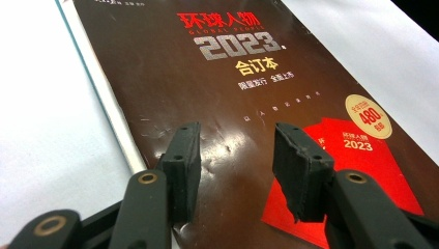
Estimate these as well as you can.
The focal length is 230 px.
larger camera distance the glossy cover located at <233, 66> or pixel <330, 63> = pixel <330, 63>
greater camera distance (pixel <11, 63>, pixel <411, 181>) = pixel <411, 181>
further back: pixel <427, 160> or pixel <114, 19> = pixel <427, 160>
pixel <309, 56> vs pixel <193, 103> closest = pixel <193, 103>
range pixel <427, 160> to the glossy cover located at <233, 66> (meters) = 0.168
